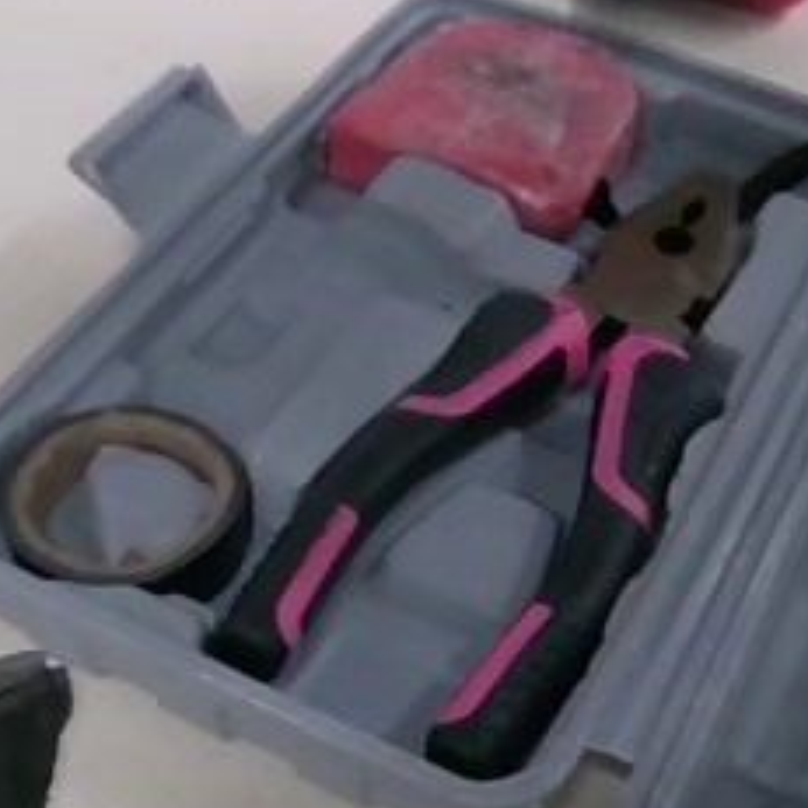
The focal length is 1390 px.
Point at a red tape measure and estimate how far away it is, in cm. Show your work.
Location: (473, 110)
Endpoints: (366, 84), (626, 152)
Apparent span = √((626 - 366)² + (152 - 84)²) = 269 px
Actual span ≈ 6.0 cm
Distance from the camera = focal length × actual span / apparent span = 1390 × 6.0 / 269 = 31.0 cm
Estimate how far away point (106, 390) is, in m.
0.260
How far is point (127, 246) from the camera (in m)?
0.302
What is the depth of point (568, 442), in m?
0.265
